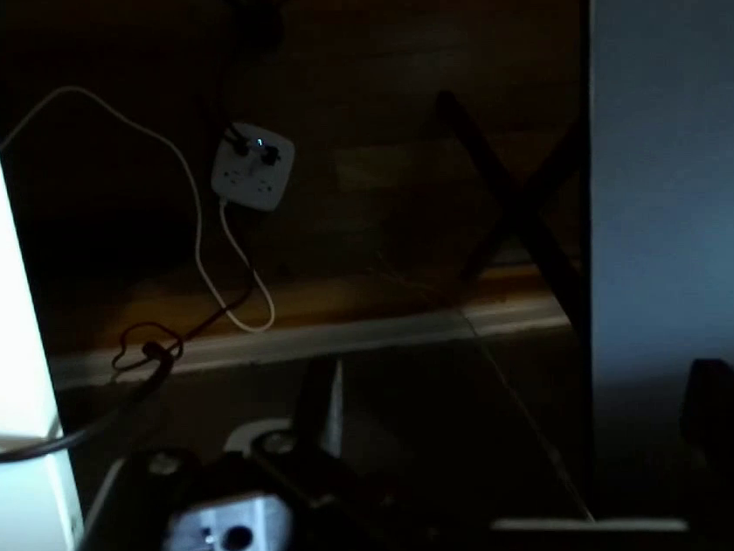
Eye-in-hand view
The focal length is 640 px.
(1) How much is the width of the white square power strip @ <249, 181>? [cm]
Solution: 10.2 centimeters.
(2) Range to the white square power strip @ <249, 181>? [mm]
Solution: 901 millimeters.
